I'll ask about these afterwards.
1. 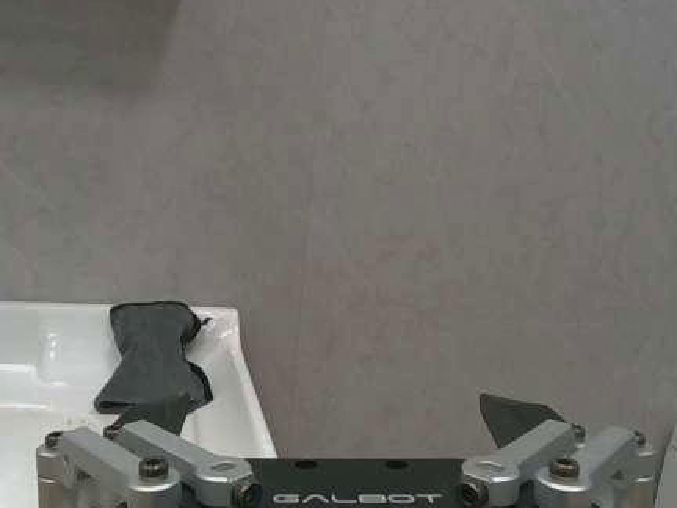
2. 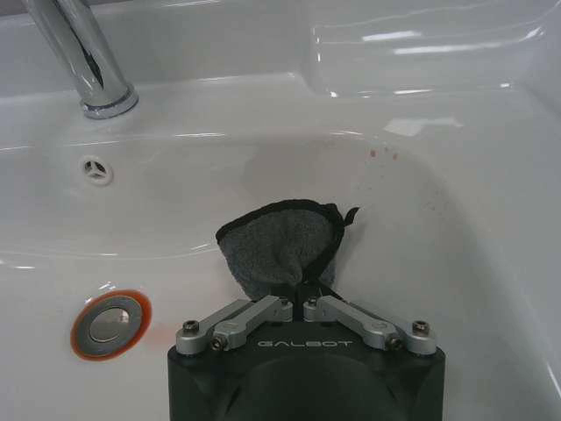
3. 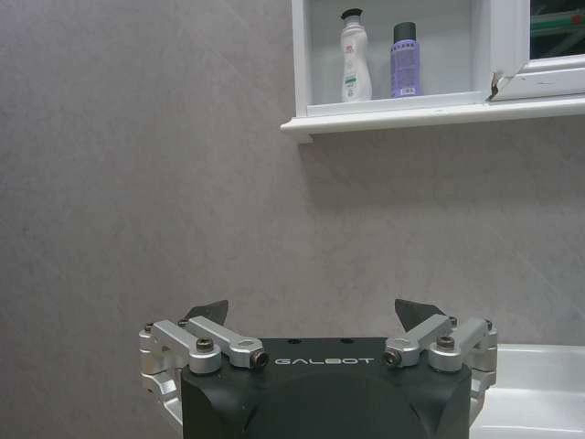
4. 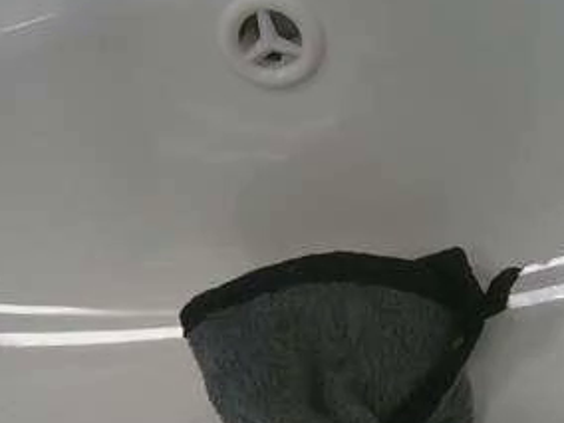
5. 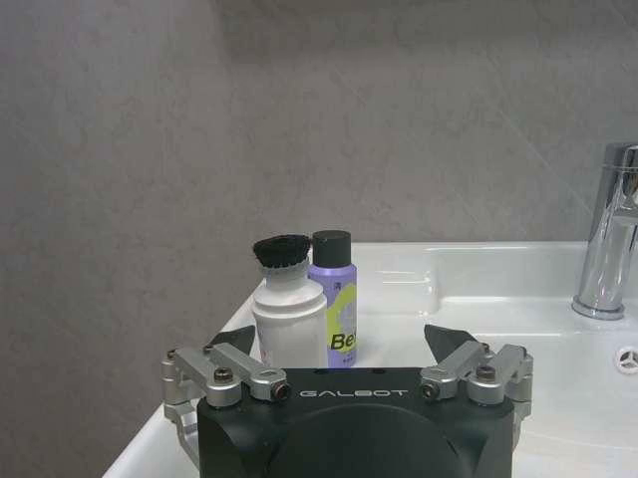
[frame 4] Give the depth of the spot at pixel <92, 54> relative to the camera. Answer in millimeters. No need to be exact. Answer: 246mm
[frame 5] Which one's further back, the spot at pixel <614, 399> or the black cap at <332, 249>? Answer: the spot at pixel <614, 399>
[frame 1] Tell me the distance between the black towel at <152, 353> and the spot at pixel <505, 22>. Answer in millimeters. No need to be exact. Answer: 587mm
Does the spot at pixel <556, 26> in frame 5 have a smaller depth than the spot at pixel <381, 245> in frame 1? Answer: yes
